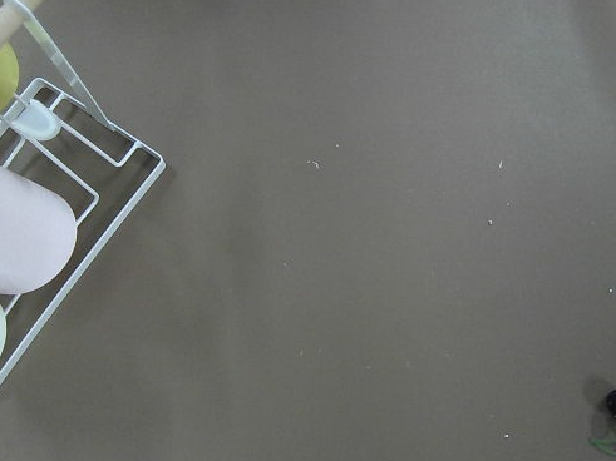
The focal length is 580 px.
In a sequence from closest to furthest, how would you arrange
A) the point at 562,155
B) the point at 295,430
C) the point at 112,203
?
the point at 295,430, the point at 112,203, the point at 562,155

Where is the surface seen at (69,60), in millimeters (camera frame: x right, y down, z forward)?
(-208, -149, 515)

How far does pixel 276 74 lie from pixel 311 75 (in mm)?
31

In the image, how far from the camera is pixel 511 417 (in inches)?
18.33

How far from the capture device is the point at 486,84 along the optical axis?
536mm

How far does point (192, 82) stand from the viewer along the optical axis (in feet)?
1.699

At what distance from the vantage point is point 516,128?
0.527 m

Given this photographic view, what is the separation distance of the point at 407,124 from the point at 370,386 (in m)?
0.230

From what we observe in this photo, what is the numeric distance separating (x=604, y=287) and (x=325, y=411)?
26.1cm

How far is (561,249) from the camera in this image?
19.77 inches

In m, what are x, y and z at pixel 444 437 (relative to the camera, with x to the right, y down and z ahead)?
(0.108, 0.165, 0.458)

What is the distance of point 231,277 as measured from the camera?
1.570ft

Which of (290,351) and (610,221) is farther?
(610,221)

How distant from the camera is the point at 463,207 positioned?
50.6cm

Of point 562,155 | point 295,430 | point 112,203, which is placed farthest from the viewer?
point 562,155

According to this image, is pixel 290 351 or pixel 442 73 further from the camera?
pixel 442 73

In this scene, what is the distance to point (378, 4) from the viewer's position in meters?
0.548

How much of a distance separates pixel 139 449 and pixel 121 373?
0.059m

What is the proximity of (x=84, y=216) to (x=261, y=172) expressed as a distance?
0.488 feet

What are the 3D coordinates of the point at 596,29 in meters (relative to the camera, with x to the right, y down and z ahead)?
(0.276, -0.193, 0.557)

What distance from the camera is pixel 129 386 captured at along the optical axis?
45.3 cm

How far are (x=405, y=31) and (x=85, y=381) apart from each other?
16.14 inches
